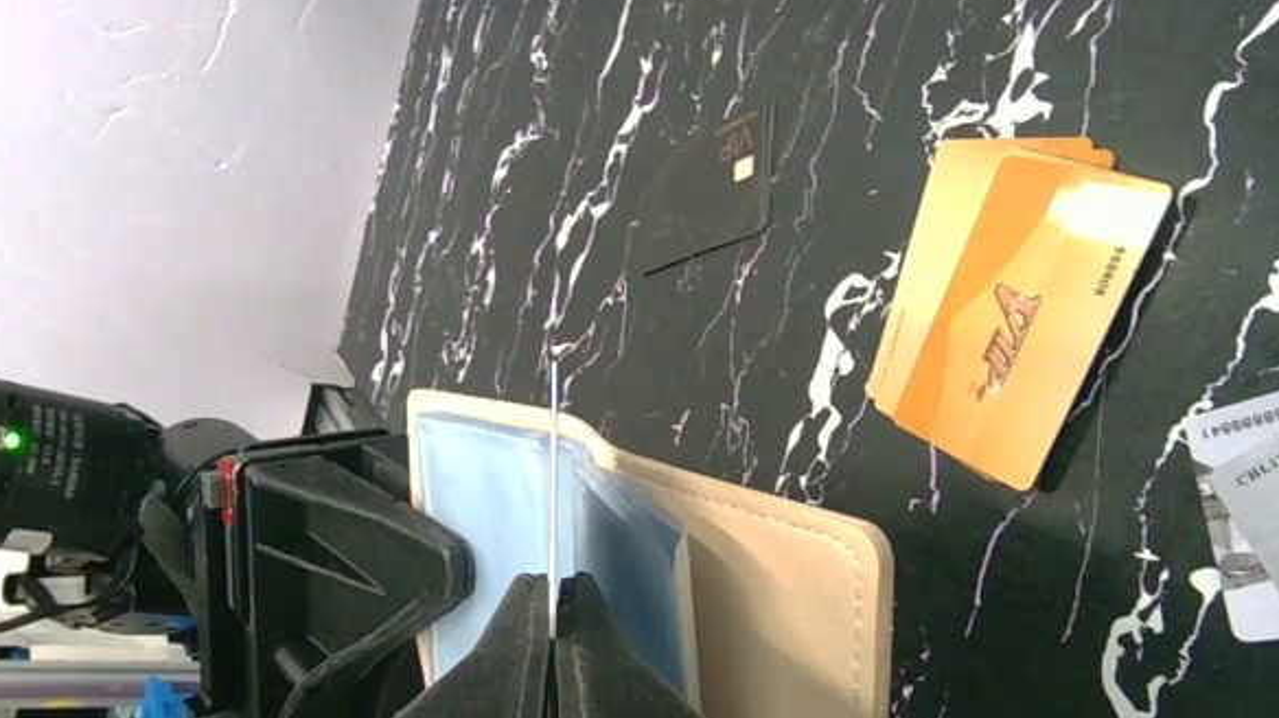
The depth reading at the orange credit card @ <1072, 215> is 257 mm.
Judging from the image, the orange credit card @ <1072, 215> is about 86 mm long.
